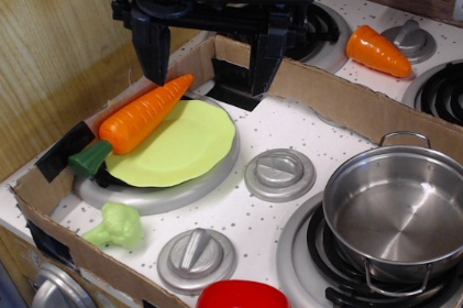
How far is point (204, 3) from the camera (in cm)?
32.9
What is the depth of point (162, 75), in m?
0.373
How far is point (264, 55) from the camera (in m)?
0.356
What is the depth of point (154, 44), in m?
0.351
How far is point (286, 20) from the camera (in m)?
0.347
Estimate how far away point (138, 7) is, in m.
0.338
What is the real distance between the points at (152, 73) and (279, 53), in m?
0.073
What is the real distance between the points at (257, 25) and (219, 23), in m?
0.020
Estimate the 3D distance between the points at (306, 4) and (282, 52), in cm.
2.9
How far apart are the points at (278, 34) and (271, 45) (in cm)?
0.9
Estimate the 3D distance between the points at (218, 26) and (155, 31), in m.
0.033
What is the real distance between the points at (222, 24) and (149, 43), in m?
0.040
